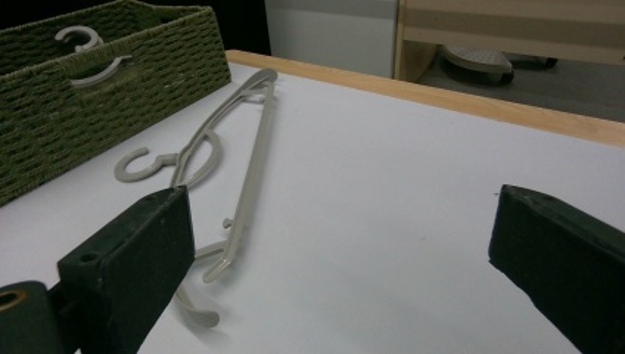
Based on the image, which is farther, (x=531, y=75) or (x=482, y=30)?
(x=531, y=75)

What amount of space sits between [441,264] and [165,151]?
0.350 meters

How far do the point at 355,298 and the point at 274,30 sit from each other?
5.820ft

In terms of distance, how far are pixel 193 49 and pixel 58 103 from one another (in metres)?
0.196

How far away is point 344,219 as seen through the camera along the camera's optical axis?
0.300 metres

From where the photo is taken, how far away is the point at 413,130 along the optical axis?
398mm

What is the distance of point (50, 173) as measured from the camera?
1.260ft

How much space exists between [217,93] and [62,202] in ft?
0.892

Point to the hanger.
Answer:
[236,161]

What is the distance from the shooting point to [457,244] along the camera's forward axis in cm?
26.7

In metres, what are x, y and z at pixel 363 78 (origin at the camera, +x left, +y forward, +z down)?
(-0.088, 0.550, -0.168)

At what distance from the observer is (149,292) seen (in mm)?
70

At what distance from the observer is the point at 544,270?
75 millimetres

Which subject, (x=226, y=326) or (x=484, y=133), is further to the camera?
(x=484, y=133)

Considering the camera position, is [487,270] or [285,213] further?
[285,213]

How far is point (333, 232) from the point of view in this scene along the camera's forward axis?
28.9 cm

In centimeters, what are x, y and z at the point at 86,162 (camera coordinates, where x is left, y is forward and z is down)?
(29.2, 41.2, -1.8)

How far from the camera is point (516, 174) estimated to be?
1.053ft
